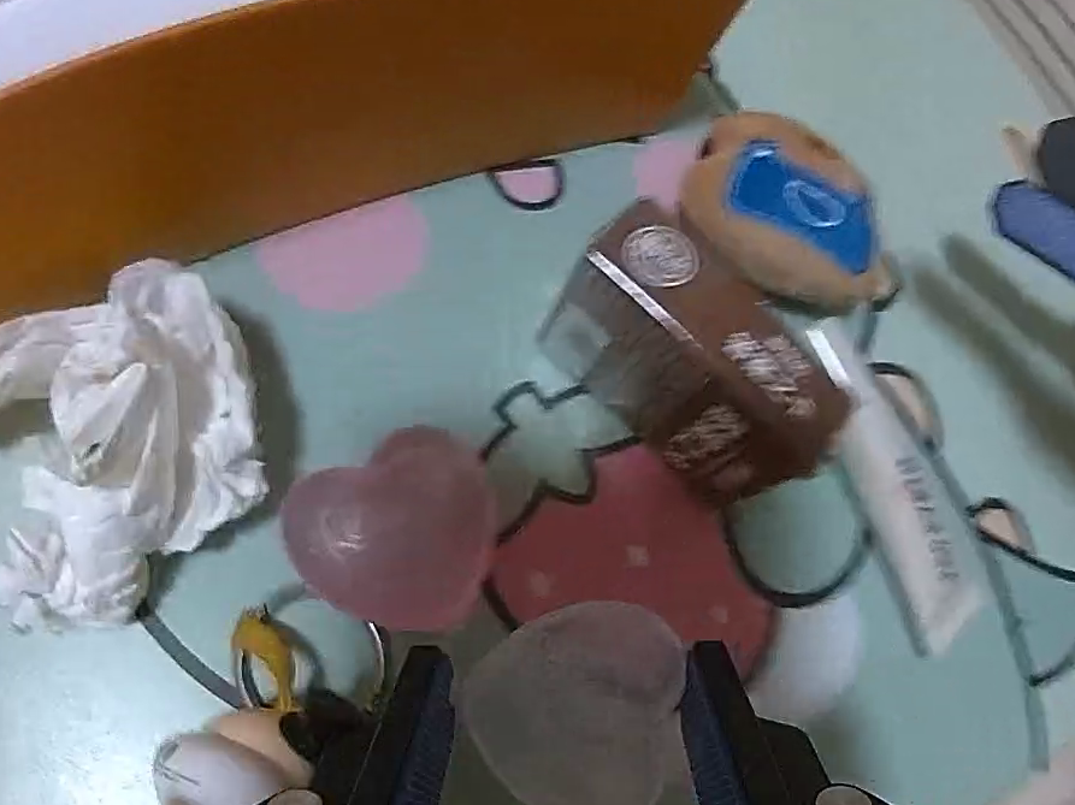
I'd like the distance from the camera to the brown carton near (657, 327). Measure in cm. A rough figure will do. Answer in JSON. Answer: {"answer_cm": 13}
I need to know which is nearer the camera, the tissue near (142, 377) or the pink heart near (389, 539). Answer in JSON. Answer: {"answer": "tissue"}
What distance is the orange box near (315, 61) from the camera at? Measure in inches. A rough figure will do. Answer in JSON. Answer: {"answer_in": 4}
